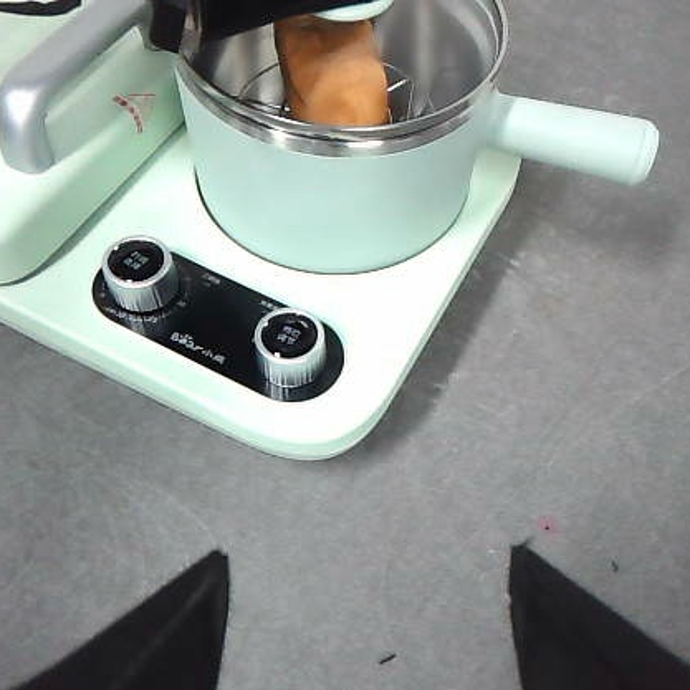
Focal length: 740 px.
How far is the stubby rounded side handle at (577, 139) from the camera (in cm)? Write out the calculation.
True span ≈ 7.9 cm
Endpoints: (492, 123), (654, 155)
Apparent span = √((654 − 492)² + (155 − 123)²) = 165 px
Depth = focal length × true span ÷ apparent span = 740 × 7.9 ÷ 165 = 35.4 cm
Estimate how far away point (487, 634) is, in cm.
35.6
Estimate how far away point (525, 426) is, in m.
0.413
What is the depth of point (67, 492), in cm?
37.9
